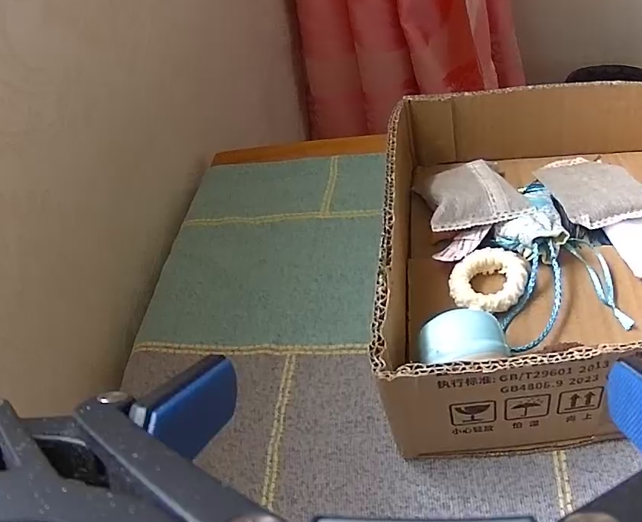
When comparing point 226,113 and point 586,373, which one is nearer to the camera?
point 586,373

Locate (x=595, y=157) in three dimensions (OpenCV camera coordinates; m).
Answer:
(0.213, -0.081, 0.406)

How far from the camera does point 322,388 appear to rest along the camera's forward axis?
0.320 metres

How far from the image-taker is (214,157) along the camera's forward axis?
53.1 cm

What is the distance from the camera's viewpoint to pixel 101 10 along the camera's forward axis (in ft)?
1.158

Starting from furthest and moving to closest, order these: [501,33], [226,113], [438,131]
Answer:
[501,33] → [226,113] → [438,131]

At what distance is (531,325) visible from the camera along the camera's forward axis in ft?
0.980

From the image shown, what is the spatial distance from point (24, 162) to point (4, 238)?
45mm

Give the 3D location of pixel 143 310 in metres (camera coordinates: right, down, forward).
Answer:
(-0.133, 0.038, 0.412)

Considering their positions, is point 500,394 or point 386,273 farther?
point 386,273

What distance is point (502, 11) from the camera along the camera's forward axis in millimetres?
893

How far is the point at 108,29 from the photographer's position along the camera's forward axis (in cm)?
36.4

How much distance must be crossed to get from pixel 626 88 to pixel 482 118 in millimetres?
114

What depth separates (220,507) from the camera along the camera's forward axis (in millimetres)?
69

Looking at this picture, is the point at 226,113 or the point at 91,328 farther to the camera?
the point at 226,113

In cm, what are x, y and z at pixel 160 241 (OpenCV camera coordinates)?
(-12.9, -1.4, 44.5)

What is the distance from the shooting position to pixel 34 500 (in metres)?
0.065

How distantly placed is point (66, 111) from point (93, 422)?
0.953ft

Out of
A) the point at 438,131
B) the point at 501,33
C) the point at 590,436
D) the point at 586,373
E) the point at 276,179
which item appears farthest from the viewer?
the point at 501,33

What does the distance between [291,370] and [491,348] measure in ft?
0.423

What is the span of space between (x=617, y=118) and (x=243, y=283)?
0.304 meters

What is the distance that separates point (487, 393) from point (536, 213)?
14.9 centimetres

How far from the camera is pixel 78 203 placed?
342 millimetres
